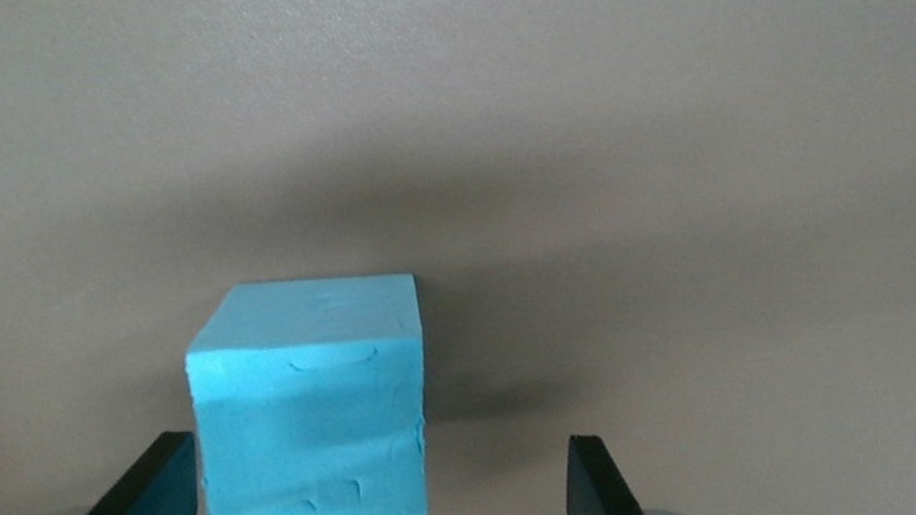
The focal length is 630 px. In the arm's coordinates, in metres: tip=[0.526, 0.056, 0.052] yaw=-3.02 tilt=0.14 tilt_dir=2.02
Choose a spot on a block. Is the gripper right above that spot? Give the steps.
Block: at (313, 408)
Spot straight below the gripper: (384, 440)
Gap right in the picture ≈ -0.018 m
Gap up in the picture ≈ 0.011 m
Picture right, in the arm's axes = (cos(yaw), sin(yaw)) = (cos(-3.02), sin(-3.02)) = (-0.993, -0.121)
Picture up, in the arm's axes = (-sin(yaw), cos(yaw)) = (0.121, -0.993)
Move = gap right · picture right + gap up · picture up = -0.018 · (-0.993, -0.121) + 0.011 · (0.121, -0.993) = (0.019, -0.009) m
New position = tip + move = (0.526, 0.056) + (0.019, -0.009) = (0.545, 0.047) m
Distance to move = √(0.019² + (-0.009)²) = 0.021 m
Lined up (within 0.02 m)? 0.021 ≥ 0.02, so no
